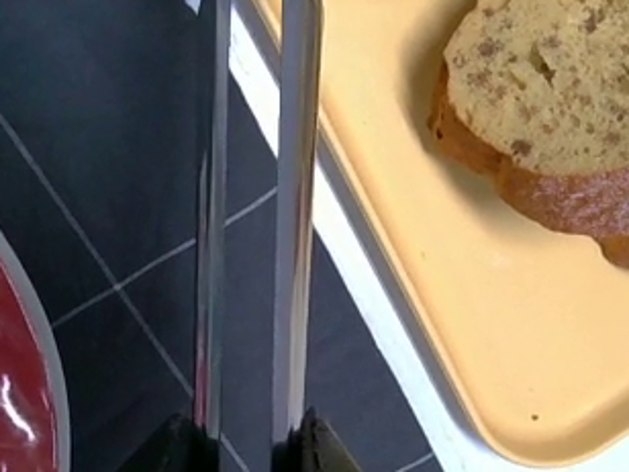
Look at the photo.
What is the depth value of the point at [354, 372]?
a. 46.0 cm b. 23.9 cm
b.

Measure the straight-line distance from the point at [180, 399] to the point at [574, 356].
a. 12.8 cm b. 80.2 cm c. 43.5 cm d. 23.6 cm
a.

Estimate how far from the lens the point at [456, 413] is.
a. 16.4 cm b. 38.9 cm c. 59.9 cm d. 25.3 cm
d.

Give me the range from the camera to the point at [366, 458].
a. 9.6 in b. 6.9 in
a.

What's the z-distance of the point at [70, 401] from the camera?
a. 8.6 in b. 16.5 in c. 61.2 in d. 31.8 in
a.

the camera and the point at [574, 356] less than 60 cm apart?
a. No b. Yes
b.

